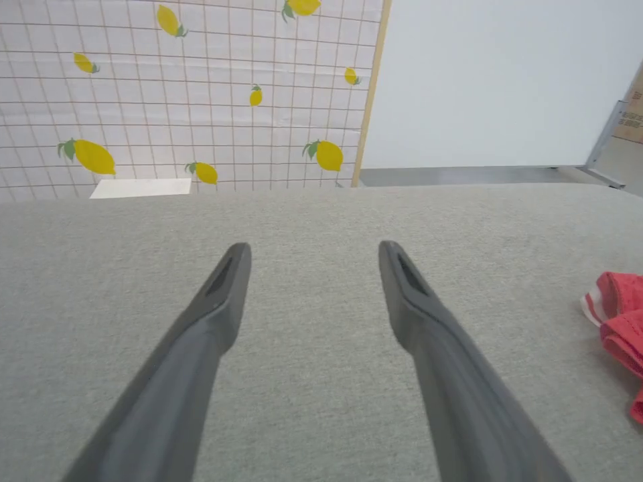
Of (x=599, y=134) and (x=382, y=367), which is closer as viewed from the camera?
(x=382, y=367)

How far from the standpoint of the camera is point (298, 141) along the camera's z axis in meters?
0.860

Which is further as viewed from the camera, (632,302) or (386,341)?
(632,302)

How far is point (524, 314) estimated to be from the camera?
10.06 inches

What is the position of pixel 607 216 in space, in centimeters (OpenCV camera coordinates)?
(37.0, -3.2, 43.2)

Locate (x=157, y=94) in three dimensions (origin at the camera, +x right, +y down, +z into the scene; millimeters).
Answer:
(-371, -335, 700)

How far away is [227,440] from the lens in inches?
6.30

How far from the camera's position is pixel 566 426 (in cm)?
18.9

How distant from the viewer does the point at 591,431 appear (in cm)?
18.9

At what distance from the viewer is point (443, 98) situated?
43.48 inches

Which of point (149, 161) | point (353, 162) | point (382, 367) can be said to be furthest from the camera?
point (353, 162)

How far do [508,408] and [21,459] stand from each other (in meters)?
0.204

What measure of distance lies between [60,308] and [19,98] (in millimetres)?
721

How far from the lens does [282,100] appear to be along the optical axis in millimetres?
787

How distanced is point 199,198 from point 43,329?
19.1 centimetres

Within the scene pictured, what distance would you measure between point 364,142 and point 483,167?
0.682 metres

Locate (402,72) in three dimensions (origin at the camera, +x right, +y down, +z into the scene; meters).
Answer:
(0.254, -0.529, 1.012)

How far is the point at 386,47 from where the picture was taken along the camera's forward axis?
95.1 cm

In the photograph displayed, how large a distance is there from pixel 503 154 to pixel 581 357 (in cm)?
129.9

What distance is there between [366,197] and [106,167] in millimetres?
704

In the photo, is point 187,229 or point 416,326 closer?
point 416,326

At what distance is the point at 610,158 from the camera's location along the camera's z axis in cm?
179.0

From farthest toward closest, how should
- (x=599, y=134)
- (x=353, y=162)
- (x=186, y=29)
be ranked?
1. (x=599, y=134)
2. (x=353, y=162)
3. (x=186, y=29)
